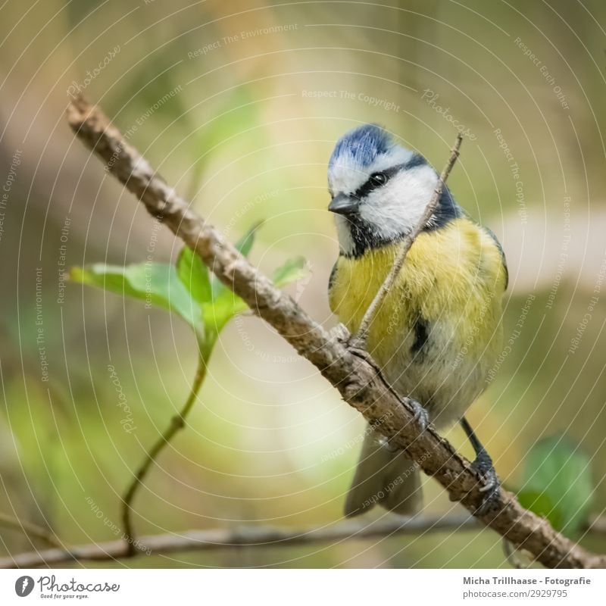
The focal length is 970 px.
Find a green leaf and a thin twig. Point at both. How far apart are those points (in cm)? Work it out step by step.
Green leaf: at (144, 285), depth ≈ 24.5 cm
Thin twig: at (404, 251), depth ≈ 25.9 cm
Gap in the image plane ≈ 6.7 cm
Depth gap = 25.9 - 24.5 = 1.4 cm
Straight-line distance = √(gap in the image plane² + depth gap²) = √(6.7² + 1.4²) = 6.8 cm
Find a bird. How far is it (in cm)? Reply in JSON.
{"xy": [416, 306], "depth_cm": 27.1}
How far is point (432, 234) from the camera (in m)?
0.276
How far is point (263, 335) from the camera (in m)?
0.272
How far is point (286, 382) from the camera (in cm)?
27.9
